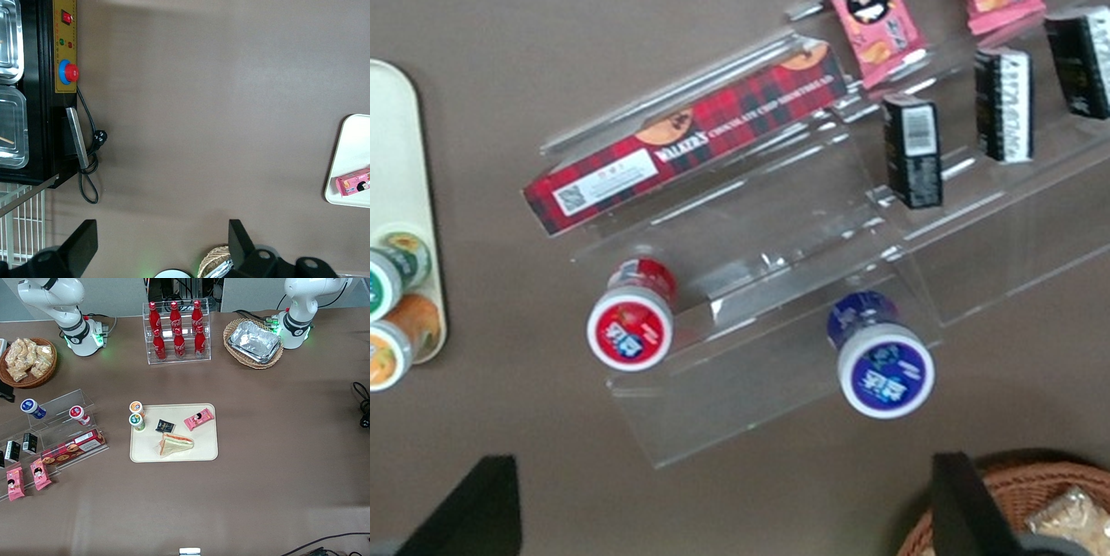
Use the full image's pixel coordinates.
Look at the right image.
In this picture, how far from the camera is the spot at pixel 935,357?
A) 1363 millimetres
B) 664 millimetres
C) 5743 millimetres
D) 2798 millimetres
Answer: B)
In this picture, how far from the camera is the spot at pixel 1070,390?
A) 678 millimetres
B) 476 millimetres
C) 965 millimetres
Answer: A)
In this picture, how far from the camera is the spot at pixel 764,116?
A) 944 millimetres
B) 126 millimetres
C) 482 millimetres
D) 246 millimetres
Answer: C)
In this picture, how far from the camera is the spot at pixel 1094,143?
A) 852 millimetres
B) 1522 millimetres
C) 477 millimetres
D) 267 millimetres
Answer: C)
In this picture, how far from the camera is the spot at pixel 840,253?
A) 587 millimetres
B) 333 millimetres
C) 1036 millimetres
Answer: A)
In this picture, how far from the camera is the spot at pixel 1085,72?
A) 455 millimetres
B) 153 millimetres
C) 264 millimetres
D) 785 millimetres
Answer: A)
